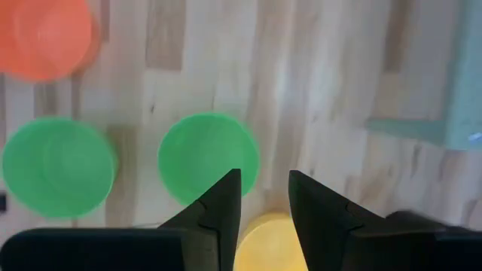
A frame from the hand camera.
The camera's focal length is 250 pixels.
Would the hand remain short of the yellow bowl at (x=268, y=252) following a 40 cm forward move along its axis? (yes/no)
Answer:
no
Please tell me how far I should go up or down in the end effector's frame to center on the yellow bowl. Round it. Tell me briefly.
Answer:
Target offset 22 cm down.
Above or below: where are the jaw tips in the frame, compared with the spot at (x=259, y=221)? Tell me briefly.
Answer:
In the frame, the jaw tips are above the spot at (x=259, y=221).
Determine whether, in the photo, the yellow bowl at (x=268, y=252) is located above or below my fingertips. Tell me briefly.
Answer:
In the photo, the yellow bowl at (x=268, y=252) is below the fingertips.
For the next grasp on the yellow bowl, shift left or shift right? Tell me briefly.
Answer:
That's right.
